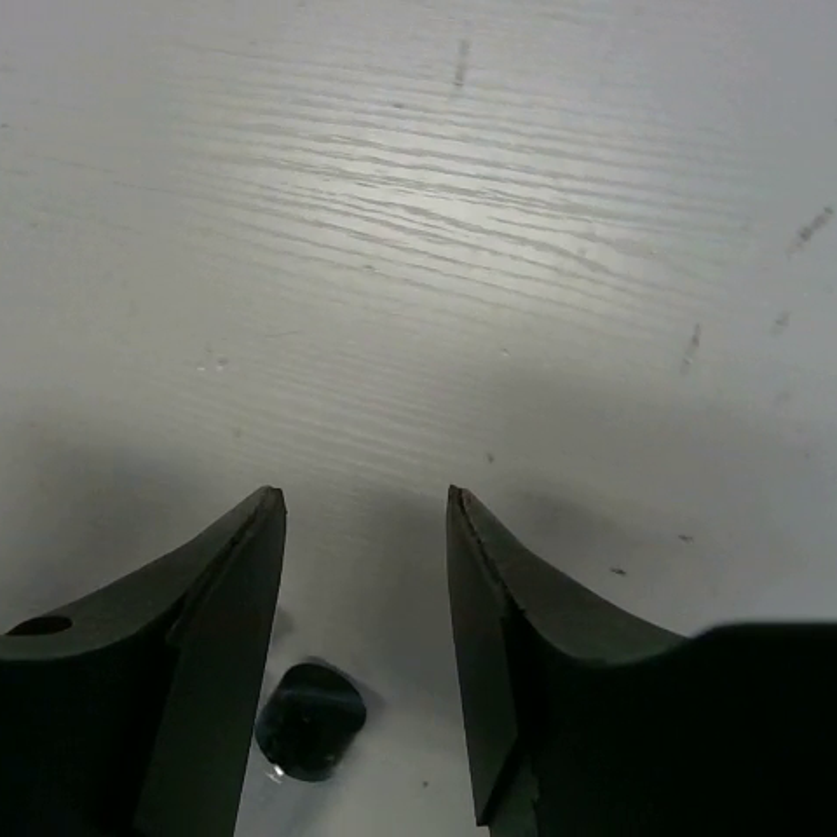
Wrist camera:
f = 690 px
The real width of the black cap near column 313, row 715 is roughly 28mm.
